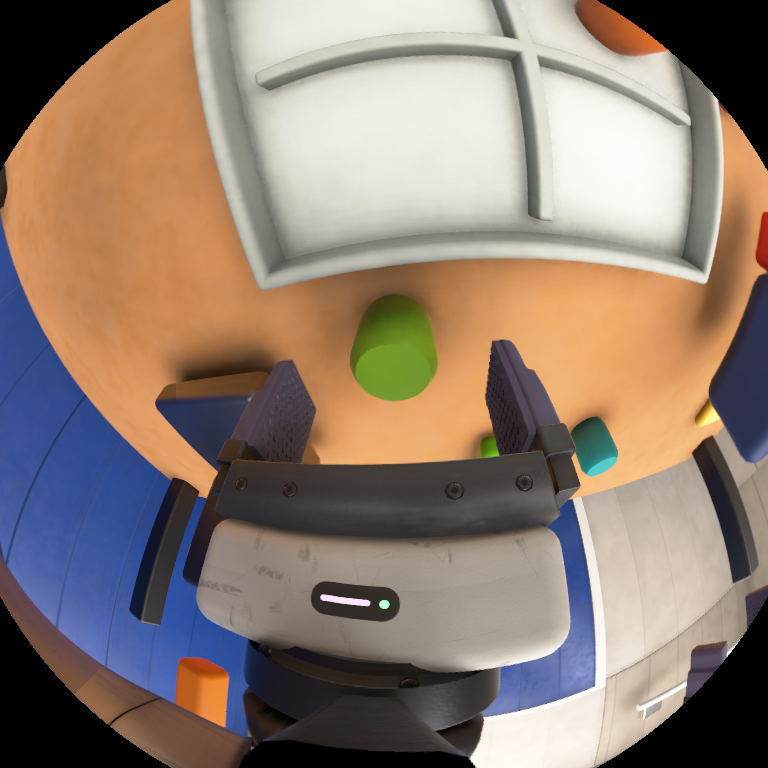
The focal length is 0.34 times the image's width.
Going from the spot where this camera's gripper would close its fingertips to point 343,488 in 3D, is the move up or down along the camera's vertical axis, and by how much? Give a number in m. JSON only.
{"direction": "down", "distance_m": 0.029}

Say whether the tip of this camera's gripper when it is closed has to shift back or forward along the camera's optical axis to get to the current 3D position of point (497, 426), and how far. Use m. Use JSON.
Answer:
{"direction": "back", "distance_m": 0.022}

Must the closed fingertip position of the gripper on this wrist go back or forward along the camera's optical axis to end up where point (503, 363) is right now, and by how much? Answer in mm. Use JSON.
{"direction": "back", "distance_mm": 33}

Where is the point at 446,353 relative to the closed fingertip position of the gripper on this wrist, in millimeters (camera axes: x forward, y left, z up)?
(42, -37, 18)

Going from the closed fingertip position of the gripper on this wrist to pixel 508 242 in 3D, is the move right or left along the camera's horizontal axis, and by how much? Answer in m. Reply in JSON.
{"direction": "right", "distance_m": 0.043}

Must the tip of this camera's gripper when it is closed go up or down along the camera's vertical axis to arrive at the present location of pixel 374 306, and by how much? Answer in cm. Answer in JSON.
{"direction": "up", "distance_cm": 3.9}

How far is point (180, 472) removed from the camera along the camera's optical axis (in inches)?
15.70

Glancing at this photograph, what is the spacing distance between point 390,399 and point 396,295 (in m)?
0.058

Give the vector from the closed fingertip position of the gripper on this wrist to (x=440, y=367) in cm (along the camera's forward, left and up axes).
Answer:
(5.1, -3.5, 0.9)

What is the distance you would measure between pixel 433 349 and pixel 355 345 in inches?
1.44

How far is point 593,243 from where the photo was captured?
0.265 ft

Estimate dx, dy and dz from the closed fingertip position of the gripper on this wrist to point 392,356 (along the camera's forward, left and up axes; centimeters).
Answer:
(-1.4, 0.1, 1.0)

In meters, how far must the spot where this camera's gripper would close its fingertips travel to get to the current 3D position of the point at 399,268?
0.061

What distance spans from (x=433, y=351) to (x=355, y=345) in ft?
0.120

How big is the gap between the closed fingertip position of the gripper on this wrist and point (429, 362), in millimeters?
21

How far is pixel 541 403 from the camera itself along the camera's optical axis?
7.9cm

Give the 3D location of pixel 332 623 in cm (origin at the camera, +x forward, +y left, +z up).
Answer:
(3.8, 1.1, -4.9)

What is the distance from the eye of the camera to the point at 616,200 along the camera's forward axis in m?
0.073

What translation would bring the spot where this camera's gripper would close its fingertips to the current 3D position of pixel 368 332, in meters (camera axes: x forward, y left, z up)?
(-0.012, 0.012, 0.021)

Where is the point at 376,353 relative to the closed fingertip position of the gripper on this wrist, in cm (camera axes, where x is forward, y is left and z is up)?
(-1.5, 0.8, 1.1)
